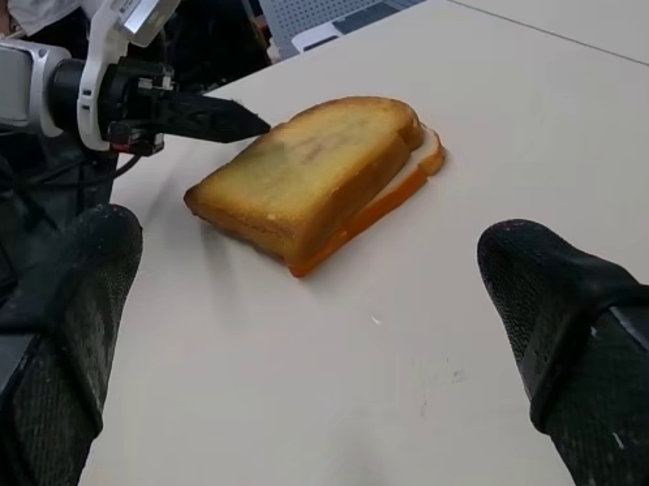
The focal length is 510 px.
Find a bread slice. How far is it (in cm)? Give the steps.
Location: (317, 180)
Edges: (240, 237), (412, 110)
Apparent size = √((412 − 240)² + (237 − 110)²) = 214 px
Physical size ≈ 13.9 cm
Depth = focal length × physical size ÷ apparent size = 510 × 13.9 ÷ 214 = 33.1 cm
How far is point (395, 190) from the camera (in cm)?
30.6
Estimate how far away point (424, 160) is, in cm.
31.6
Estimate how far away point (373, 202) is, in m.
0.306
